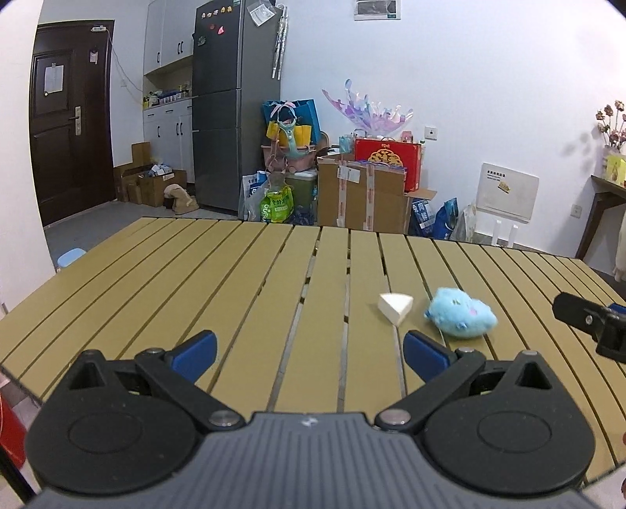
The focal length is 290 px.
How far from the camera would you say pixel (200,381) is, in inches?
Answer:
9.8 inches.
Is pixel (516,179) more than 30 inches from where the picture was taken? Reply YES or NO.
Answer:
YES.
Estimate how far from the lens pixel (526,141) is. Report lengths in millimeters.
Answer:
1468 millimeters.
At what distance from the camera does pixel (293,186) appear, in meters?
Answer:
2.117 meters.
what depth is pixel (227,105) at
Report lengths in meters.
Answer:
1.866 meters.
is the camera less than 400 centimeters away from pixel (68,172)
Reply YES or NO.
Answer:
YES.
